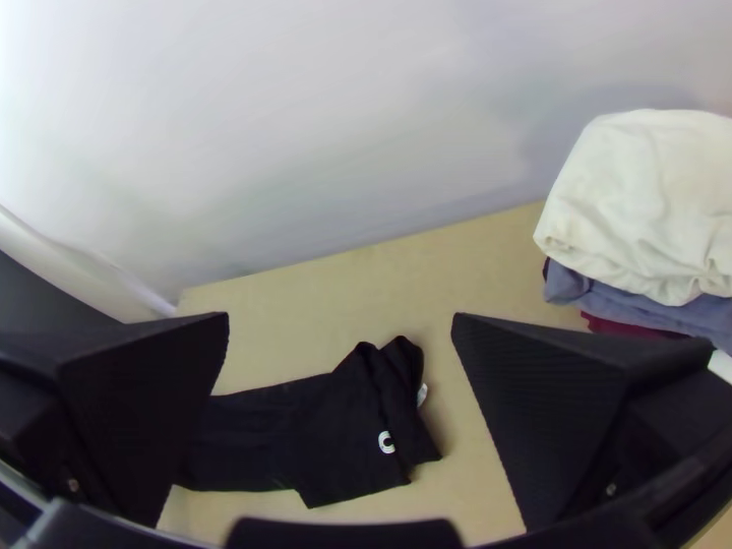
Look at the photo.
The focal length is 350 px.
Guess how far pixel (345, 498) is from the lens.
Answer: Around 0.397 meters
Guess how far pixel (377, 390) is from the lens.
Answer: Around 0.421 meters
Guess how far pixel (566, 176) is from the lens.
Answer: Around 0.249 meters
Guess how far pixel (472, 130) is from the lens.
Answer: Around 0.443 meters
Guess how far pixel (279, 14) is from the lens.
Answer: Around 0.304 meters
Guess how far pixel (428, 300) is from the lens.
Answer: Around 0.477 meters
I need to know if pixel (305, 253) is closer than 1 meter to the camera.
Answer: Yes
